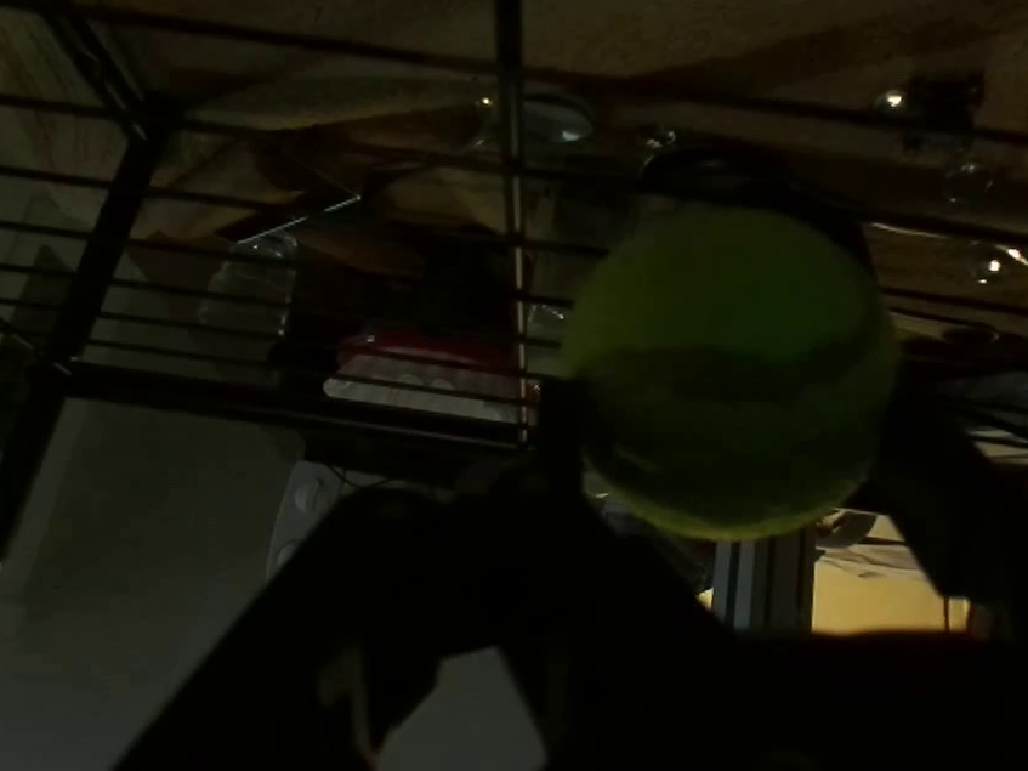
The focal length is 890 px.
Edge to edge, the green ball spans 59 mm.
